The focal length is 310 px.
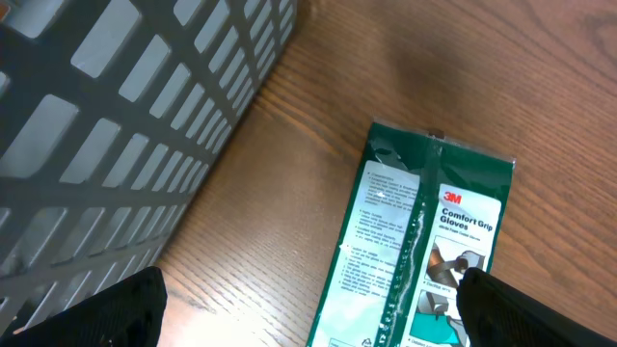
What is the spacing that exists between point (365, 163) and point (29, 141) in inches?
9.57

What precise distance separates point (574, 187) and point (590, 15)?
0.181m

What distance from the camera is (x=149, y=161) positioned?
0.155 metres

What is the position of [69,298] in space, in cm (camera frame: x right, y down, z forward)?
(-11.9, 6.2, 15.3)

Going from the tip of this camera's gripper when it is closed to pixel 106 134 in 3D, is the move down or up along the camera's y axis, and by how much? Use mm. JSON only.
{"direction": "up", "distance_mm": 48}

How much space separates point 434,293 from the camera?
264mm

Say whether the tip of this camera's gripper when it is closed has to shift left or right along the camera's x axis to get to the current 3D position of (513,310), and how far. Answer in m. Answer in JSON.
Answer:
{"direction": "right", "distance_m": 0.047}

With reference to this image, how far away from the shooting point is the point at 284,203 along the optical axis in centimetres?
29.6

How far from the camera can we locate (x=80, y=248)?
13.8cm

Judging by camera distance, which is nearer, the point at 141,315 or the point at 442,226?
the point at 141,315

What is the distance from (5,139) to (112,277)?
0.135 metres

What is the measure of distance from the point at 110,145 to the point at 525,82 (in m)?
0.357

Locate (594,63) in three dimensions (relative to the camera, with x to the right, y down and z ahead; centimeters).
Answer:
(28.4, -11.1, 31.1)

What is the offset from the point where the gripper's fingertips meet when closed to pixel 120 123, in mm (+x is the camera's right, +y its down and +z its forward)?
(-72, -53, 24)

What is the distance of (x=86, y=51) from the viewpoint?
9.0 centimetres

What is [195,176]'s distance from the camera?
235 mm

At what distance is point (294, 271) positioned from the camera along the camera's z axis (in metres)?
0.287

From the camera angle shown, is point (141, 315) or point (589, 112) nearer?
point (141, 315)

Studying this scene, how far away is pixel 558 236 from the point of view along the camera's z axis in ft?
0.943

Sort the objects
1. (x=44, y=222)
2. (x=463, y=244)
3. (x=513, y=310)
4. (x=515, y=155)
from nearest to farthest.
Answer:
1. (x=513, y=310)
2. (x=44, y=222)
3. (x=463, y=244)
4. (x=515, y=155)

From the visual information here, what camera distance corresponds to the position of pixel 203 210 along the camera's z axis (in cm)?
29.6

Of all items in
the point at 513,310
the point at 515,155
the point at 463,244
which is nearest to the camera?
the point at 513,310

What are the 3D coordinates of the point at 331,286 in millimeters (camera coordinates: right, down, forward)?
(18, 99, 275)

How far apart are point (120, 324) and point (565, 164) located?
1.206 feet

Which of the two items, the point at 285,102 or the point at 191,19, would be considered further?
the point at 285,102

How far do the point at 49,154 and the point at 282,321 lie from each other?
238 millimetres

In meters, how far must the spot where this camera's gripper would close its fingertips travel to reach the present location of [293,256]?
0.199
